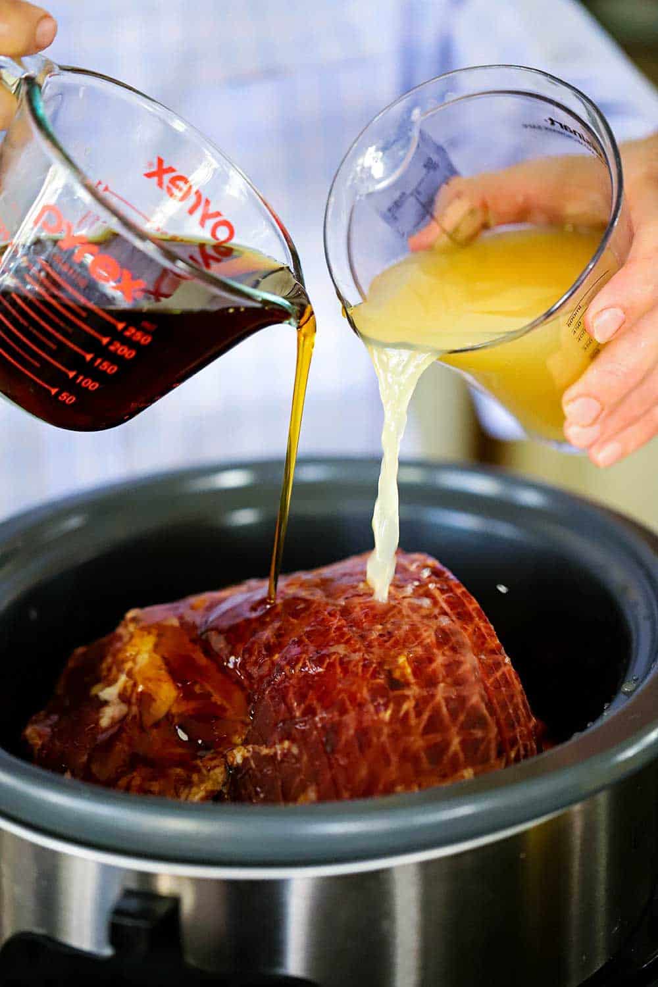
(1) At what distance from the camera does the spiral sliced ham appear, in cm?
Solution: 62 centimeters
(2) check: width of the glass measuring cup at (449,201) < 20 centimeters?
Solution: yes
